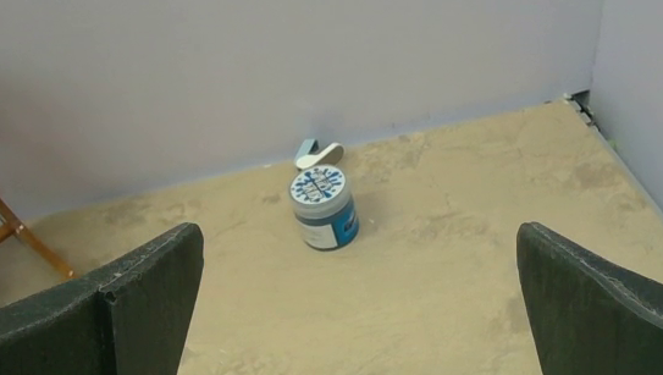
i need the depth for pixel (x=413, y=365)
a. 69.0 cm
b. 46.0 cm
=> b
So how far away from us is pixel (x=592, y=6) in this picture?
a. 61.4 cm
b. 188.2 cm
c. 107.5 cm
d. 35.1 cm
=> a
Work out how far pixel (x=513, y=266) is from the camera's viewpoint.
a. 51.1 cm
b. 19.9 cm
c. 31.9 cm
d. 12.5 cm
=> a
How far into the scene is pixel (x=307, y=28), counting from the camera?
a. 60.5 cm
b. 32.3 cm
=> a
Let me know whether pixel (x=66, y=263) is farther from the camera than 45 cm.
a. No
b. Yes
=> b
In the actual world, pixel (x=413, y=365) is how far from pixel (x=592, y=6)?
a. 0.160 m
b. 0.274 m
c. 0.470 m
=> c
